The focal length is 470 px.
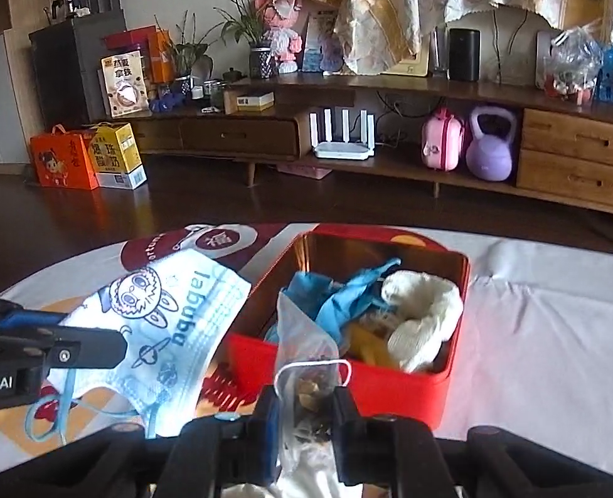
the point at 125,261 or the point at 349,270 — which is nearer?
the point at 349,270

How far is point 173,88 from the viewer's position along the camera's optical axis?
218.6 cm

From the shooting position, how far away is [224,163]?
7.583ft

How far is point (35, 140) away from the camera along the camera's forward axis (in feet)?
7.374

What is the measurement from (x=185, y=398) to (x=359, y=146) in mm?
1750

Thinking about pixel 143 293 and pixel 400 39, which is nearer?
pixel 143 293

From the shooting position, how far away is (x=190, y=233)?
0.643 meters

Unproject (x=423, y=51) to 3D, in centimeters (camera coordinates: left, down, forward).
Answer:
(-45.2, -77.5, 167.1)

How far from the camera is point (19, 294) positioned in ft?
1.775

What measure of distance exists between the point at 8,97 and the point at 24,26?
0.465m

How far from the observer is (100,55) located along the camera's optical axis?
83.88 inches

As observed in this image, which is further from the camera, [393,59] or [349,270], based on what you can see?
[393,59]

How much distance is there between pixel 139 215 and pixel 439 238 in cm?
158.6

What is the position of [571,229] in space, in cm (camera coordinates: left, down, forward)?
(-98.9, -8.8, 155.2)

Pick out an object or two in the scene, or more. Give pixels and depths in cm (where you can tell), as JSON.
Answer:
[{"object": "cream sock", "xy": [422, 317]}, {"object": "tablecloth", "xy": [600, 336], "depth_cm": 40.0}, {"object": "clear bag", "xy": [308, 347]}, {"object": "blue glove", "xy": [342, 293], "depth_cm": 38.5}]

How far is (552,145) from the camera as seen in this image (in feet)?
4.563

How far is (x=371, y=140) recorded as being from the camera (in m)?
1.817

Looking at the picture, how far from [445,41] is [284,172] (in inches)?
36.44
